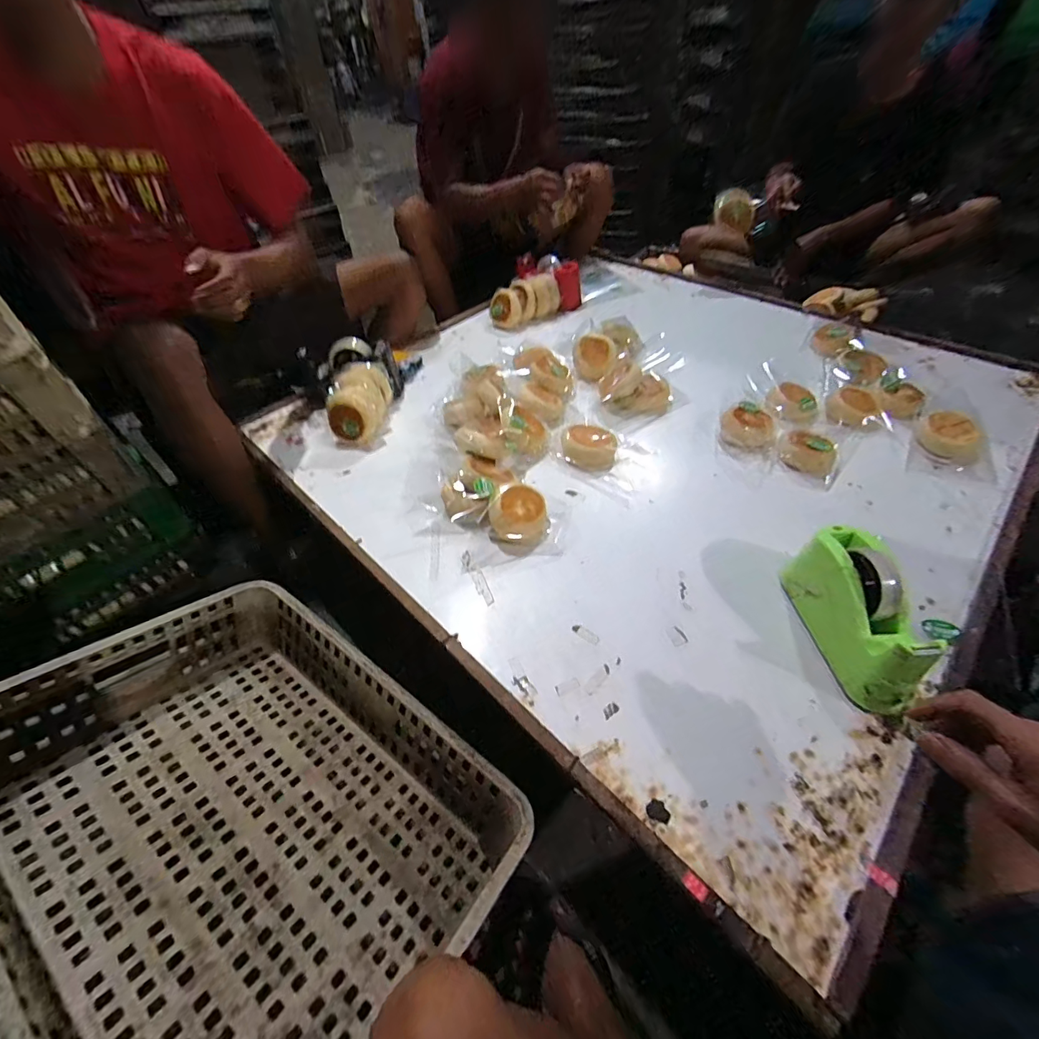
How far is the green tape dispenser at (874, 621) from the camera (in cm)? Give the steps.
Edges: (813, 537), (914, 698)
Actual size ≈ 22.3 cm
Size in pixels = sqrt((914 - 813)^2 + (698 - 537)^2) = 190 px
Focal length ≈ 450 px
Depth = focal length * actual size / size in pixels = 450 * 22.3 / 190 = 52.8 cm
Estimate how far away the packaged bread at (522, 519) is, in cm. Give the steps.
Edges: (518, 483), (518, 555)
Actual size ≈ 10.9 cm
Size in pixels = 555 - 483 = 72 px
Depth = focal length * actual size / size in pixels = 450 * 10.9 / 72 = 68.1 cm
